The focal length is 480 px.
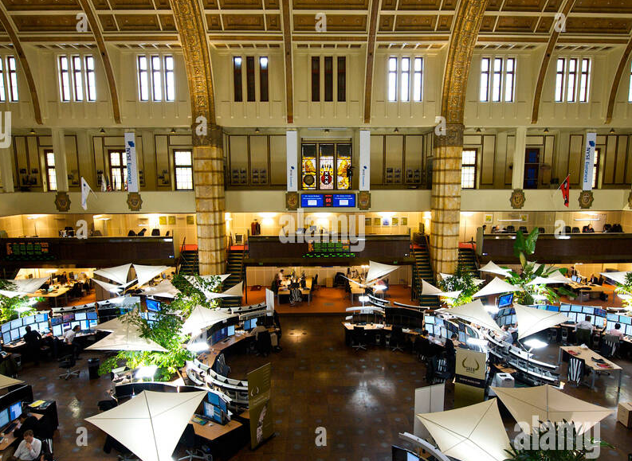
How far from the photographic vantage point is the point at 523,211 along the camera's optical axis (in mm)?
30449

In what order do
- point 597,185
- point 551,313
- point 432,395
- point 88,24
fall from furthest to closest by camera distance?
1. point 597,185
2. point 88,24
3. point 551,313
4. point 432,395

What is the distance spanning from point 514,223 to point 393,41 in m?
14.4

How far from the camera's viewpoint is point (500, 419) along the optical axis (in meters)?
9.07

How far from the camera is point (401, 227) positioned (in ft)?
103

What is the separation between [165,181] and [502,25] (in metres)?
22.3

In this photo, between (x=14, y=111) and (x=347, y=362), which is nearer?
(x=347, y=362)

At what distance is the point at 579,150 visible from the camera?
32195mm

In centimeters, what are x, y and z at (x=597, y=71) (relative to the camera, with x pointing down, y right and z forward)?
(-951, 1704, 2948)

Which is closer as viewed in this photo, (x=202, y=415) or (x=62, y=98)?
(x=202, y=415)

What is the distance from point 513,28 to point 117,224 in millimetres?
26855

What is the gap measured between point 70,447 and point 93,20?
21887 mm

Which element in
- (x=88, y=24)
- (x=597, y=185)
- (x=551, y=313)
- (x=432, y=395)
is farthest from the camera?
(x=597, y=185)

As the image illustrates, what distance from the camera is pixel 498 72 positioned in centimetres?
2938

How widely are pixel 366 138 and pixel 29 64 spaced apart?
63.6 feet

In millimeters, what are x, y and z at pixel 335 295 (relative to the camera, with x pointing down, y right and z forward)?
(4058, 1243, 28783)

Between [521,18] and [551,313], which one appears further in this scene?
[521,18]

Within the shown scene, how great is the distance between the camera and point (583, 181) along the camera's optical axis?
28.9 metres

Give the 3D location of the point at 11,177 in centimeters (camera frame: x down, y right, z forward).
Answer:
(-308, -1848, 2963)

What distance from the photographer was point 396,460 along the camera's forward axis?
10.5 meters

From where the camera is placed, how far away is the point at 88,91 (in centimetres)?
2932

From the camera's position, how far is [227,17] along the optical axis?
25.9m

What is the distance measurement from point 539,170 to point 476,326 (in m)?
17.8
